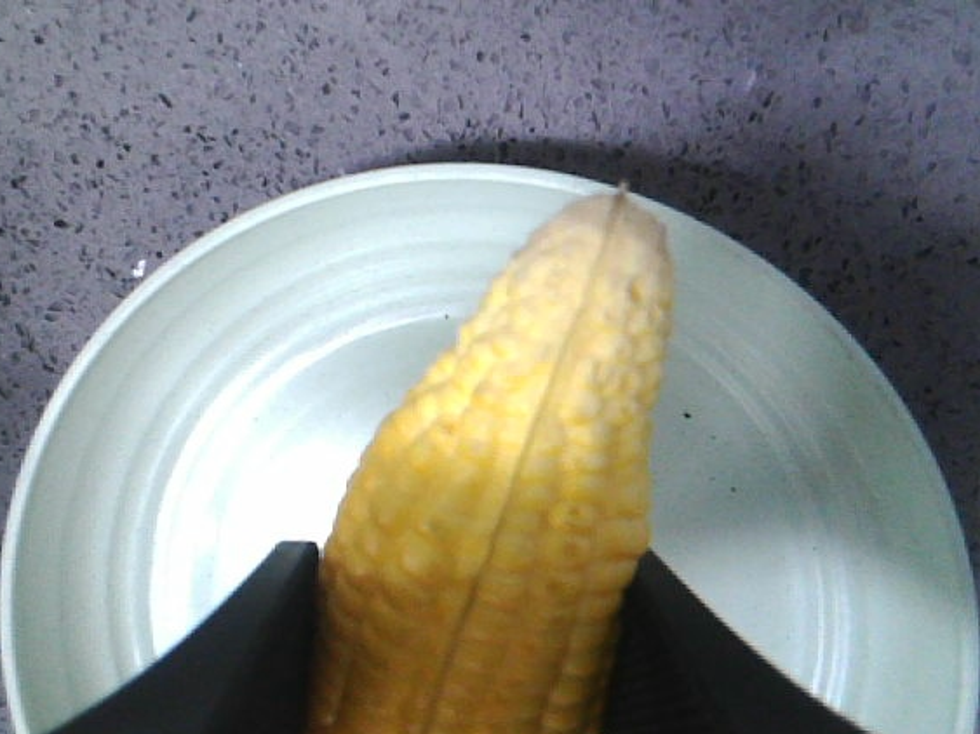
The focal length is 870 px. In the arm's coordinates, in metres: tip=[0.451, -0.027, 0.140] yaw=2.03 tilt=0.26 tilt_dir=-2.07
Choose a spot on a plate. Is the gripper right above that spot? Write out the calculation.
Plate: pixel (204, 433)
Going straight down, the gripper lands at: (464, 606)
Gap right in the picture ≈ -0.068 m
Gap up in the picture ≈ 0.008 m
Picture right, in the arm's axes = (cos(yaw), sin(yaw)) = (cos(2.03), sin(2.03)) = (-0.443, 0.896)
Picture up, in the arm's axes = (-sin(yaw), cos(yaw)) = (-0.896, -0.443)
Move = gap right * picture right + gap up * picture up = -0.068 * (-0.443, 0.896) + 0.008 * (-0.896, -0.443) = (0.023, -0.064) m
Target = tip + move = (0.451, -0.027) + (0.023, -0.064) = (0.474, -0.091) m
Length of the move = sqrt(0.023^2 + (-0.064)^2) = 0.068 m
Lined up (within 0.02 m)? 0.068 >= 0.02, so no
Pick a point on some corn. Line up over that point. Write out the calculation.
Corn: pixel (490, 538)
Going straight down, the gripper lands at: (464, 606)
Gap right in the picture ≈ 0.005 m
Gap up in the picture ≈ 0.017 m
Picture right, in the arm's axes = (cos(yaw), sin(yaw)) = (cos(2.03), sin(2.03)) = (-0.443, 0.896)
Picture up, in the arm's axes = (-sin(yaw), cos(yaw)) = (-0.896, -0.443)
Move = gap right * picture right + gap up * picture up = 0.005 * (-0.443, 0.896) + 0.017 * (-0.896, -0.443) = (-0.017, -0.003) m
Target = tip + move = (0.451, -0.027) + (-0.017, -0.003) = (0.434, -0.030) m
Length of the move = sqrt((-0.017)^2 + (-0.003)^2) = 0.017 m
Lined up already (within 0.02 m)? 0.017 < 0.02, so yes
